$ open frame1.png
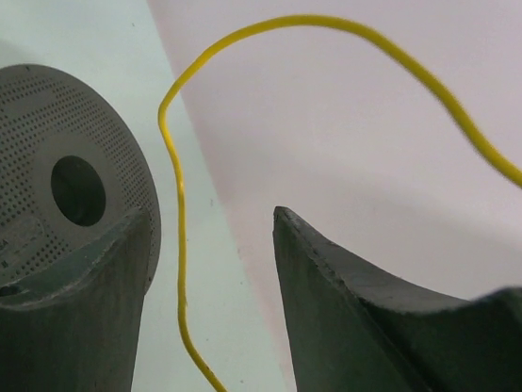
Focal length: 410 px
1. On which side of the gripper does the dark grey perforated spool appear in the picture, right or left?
left
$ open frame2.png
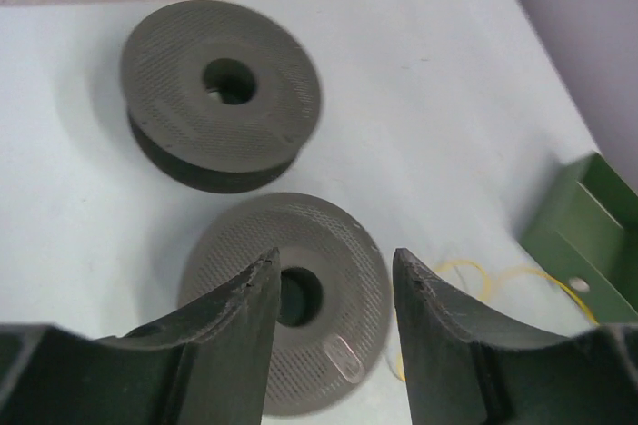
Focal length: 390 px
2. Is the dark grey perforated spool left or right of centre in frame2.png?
left
